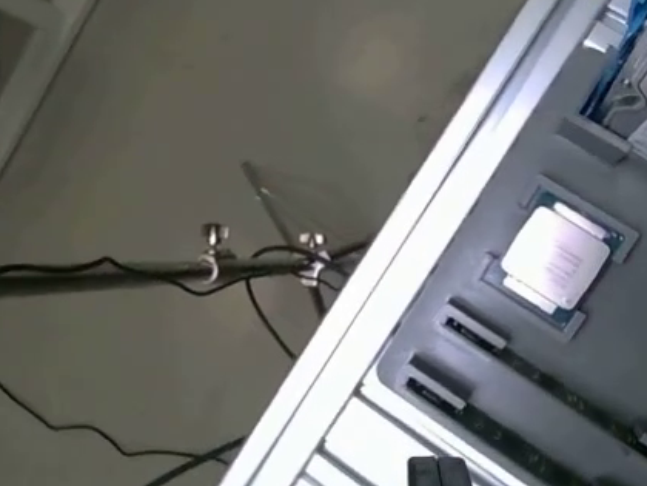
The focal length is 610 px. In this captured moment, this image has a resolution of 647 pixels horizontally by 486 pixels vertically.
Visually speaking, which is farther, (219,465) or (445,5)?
(219,465)

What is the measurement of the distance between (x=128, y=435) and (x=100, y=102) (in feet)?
2.363

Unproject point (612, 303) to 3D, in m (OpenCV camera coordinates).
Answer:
(0.144, 0.030, 0.288)

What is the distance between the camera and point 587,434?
0.949ft

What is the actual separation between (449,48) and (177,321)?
2.564 ft

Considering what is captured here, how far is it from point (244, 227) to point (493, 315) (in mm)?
979

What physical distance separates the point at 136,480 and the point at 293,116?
2.751ft

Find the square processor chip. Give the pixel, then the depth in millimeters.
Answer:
[559,259], 285 millimeters

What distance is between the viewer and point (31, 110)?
1412 mm

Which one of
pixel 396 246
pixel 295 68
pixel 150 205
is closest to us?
pixel 396 246

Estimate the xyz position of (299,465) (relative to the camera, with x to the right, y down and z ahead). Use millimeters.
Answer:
(-13, 125, 343)

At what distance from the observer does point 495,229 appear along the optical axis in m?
0.307

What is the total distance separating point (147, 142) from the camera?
1.330m

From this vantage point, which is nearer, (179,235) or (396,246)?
(396,246)

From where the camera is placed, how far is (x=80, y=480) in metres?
1.380

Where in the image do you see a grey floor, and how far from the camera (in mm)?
[285,27], 1246 mm

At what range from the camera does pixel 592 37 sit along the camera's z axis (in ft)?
0.990

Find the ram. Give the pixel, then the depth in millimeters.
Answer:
[569, 392], 288 millimeters

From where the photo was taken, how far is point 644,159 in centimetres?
26.7

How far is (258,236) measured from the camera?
1239 mm

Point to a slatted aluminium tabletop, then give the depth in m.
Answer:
(422, 244), 0.328 m
